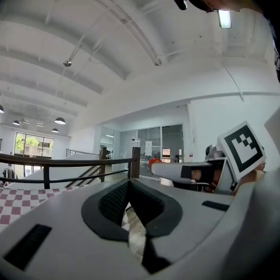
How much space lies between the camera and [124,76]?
7.899ft

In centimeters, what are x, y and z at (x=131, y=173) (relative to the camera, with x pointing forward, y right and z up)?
(177.8, -19.2, -76.1)

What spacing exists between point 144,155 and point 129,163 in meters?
2.312

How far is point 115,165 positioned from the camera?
4362 mm

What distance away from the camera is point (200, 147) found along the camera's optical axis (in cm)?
127.7

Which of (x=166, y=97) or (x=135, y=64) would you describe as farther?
(x=135, y=64)

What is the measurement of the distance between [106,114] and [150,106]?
171.2 centimetres

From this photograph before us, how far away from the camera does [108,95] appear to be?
2.952 meters

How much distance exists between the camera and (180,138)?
11.388 ft

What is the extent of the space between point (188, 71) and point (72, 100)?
16.512ft

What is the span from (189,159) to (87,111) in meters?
5.081

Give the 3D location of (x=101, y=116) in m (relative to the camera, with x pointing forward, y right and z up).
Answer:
(2.886, -1.443, 0.925)

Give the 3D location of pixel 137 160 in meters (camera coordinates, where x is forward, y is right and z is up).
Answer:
(1.908, -0.040, -0.481)

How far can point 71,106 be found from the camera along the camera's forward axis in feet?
12.321

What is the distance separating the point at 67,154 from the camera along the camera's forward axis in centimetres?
477.1

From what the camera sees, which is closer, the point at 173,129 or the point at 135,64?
the point at 135,64

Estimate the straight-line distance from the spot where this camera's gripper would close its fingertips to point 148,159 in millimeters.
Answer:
3872

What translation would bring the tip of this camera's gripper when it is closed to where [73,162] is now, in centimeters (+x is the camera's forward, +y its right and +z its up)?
(64.1, -73.8, -21.5)

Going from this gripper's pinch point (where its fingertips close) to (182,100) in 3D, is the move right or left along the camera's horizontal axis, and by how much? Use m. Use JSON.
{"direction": "right", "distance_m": 0.882}

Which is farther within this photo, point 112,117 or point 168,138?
point 168,138

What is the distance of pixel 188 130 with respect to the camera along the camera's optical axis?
307.9 centimetres

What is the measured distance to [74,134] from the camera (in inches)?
188.32

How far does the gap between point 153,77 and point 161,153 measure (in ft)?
9.458

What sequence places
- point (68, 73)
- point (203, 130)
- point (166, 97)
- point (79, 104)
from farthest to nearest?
point (79, 104), point (68, 73), point (166, 97), point (203, 130)

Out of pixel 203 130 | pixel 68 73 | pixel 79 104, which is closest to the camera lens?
pixel 203 130

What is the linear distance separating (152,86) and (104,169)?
115.92 inches

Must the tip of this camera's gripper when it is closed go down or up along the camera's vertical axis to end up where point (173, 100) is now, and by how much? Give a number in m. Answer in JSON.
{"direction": "up", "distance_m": 0.851}
